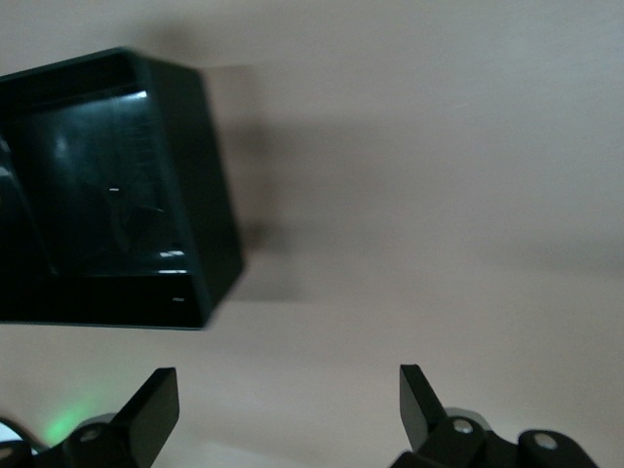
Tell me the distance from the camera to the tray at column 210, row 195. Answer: 0.354 m.
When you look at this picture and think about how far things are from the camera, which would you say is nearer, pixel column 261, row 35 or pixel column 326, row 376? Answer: Pixel column 261, row 35.
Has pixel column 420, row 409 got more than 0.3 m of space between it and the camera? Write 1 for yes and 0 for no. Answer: 0
